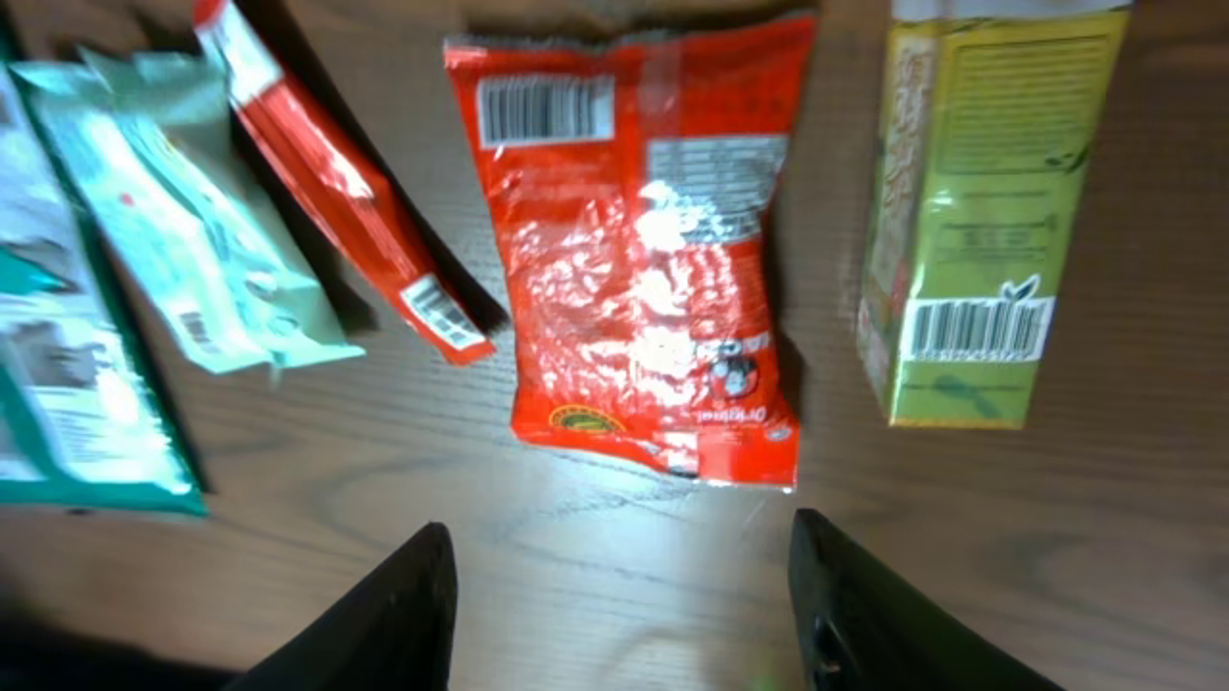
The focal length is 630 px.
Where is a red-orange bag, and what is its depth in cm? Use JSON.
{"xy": [628, 135], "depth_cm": 18.1}
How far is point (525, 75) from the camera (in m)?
0.189
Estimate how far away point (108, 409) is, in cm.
29.0
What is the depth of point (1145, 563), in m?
0.265
